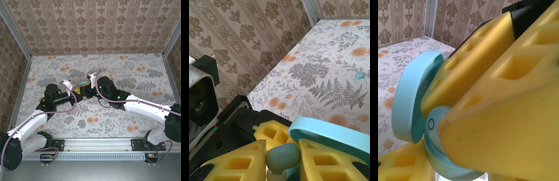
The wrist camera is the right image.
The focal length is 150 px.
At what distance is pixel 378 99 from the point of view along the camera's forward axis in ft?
1.210

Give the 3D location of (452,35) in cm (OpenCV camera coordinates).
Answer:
(-8.7, -30.6, 80.8)

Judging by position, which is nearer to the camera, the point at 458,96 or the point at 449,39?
the point at 458,96

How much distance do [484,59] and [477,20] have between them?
0.729m

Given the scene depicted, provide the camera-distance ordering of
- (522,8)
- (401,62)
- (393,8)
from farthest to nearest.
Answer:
1. (393,8)
2. (401,62)
3. (522,8)

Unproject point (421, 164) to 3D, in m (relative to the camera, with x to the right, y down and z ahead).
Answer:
(-0.020, 0.031, 0.060)

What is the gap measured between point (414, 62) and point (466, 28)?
2.511 ft

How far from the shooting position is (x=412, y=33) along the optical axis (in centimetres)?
75.4

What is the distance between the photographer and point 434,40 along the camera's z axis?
2.557 ft

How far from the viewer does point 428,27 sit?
2.683 ft

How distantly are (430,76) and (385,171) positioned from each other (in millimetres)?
52

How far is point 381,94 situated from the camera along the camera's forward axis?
0.383 meters

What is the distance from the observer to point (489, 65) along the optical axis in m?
0.071

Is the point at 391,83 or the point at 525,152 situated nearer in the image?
the point at 525,152

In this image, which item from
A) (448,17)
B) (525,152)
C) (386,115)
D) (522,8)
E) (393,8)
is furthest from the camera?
(448,17)

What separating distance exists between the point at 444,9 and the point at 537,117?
861 millimetres

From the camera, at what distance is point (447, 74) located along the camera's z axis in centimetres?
6.7

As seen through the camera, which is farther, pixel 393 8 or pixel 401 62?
pixel 393 8

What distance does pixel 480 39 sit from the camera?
0.238 feet

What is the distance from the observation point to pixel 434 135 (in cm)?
5.2

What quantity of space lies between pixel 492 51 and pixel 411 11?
0.769 meters

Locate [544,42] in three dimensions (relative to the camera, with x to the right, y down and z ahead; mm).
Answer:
(22, -14, 44)
